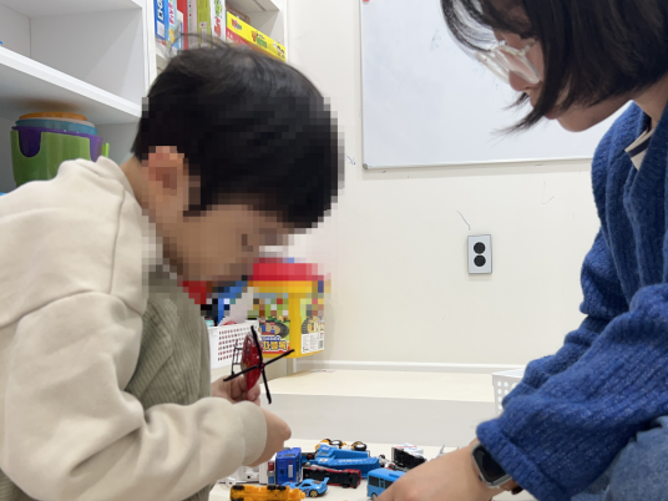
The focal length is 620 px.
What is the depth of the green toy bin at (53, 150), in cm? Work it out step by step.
Edge pixels: (11, 155), (101, 150)
Physical size: about 15.8 cm
Size in pixels = sqrt((101 - 11)^2 + (155 - 150)^2) = 90 px
Distance from the camera = focal length * physical size / size in pixels = 620 * 15.8 / 90 = 108.8 cm
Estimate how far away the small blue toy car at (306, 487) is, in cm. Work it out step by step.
Edge pixels: (282, 484), (328, 481)
Physical size: about 6.3 cm
Size in pixels = sqrt((328 - 282)^2 + (484 - 481)^2) = 46 px
Distance from the camera = focal length * physical size / size in pixels = 620 * 6.3 / 46 = 84.9 cm
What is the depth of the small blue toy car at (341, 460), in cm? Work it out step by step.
Edge pixels: (316, 449), (380, 465)
Physical size: about 9.8 cm
Size in pixels = sqrt((380 - 316)^2 + (465 - 449)^2) = 66 px
Distance from the camera = focal length * physical size / size in pixels = 620 * 9.8 / 66 = 92.1 cm
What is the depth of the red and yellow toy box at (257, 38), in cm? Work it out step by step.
Edge pixels: (226, 23), (285, 60)
Physical size: about 20.4 cm
Size in pixels = sqrt((285 - 226)^2 + (60 - 23)^2) = 70 px
Distance from the camera = focal length * physical size / size in pixels = 620 * 20.4 / 70 = 180.7 cm
